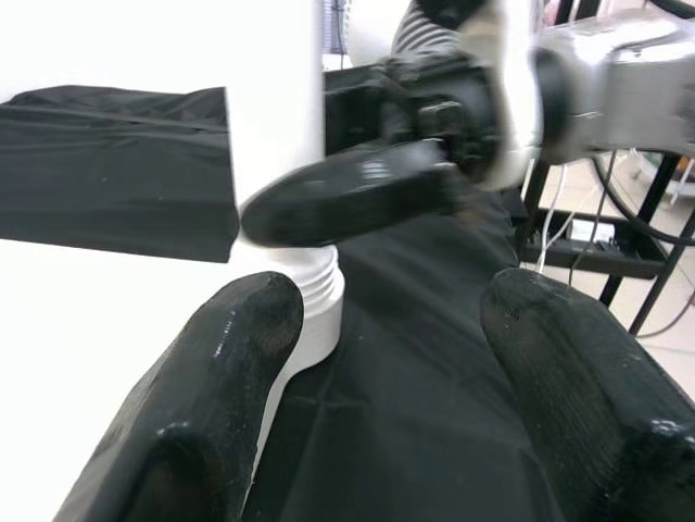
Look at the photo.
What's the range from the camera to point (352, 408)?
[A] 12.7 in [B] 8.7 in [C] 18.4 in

B

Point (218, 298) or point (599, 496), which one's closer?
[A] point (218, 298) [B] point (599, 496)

B

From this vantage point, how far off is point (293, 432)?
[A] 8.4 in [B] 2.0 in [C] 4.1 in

A

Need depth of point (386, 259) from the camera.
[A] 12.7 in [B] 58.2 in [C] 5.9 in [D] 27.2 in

A

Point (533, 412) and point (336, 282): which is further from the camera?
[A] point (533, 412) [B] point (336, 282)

B

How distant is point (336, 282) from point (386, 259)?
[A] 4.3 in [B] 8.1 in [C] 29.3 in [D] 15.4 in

A

